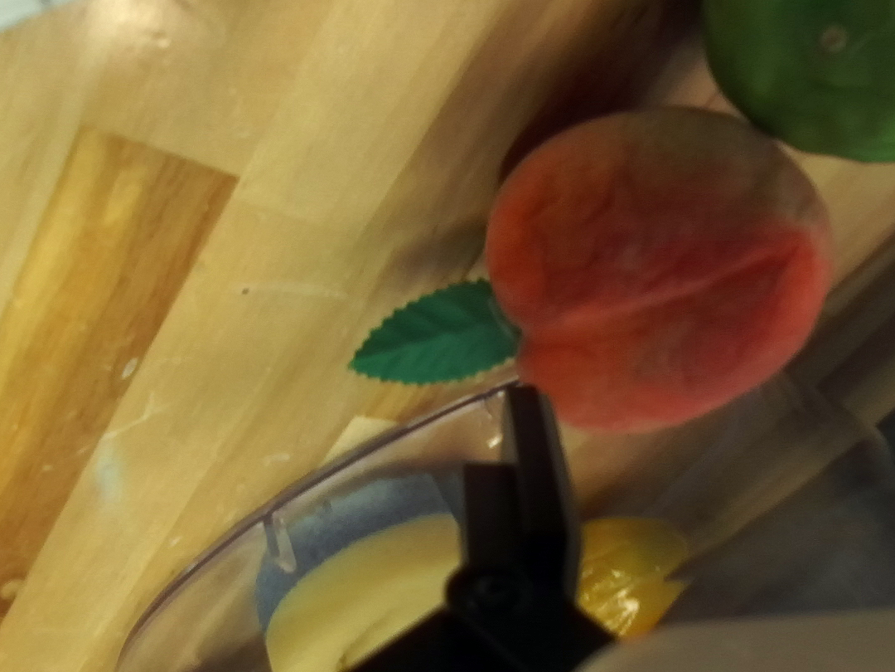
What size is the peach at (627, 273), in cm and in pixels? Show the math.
Actual size ≈ 6.8 cm
Edge pixels: (506, 313), (824, 210)
Size in the image = √((824 − 506)² + (313 − 210)²) = 334 px
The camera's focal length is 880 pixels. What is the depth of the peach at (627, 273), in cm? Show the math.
Depth = focal length × actual size ÷ size in the image = 880 × 6.8 ÷ 334 = 17.9 cm
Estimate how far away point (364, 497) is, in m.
0.29
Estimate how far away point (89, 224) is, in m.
0.18
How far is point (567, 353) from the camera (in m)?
0.19
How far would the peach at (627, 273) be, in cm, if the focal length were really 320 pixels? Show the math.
Depth = focal length × actual size ÷ size in the image = 320 × 6.8 ÷ 334 = 6.5 cm
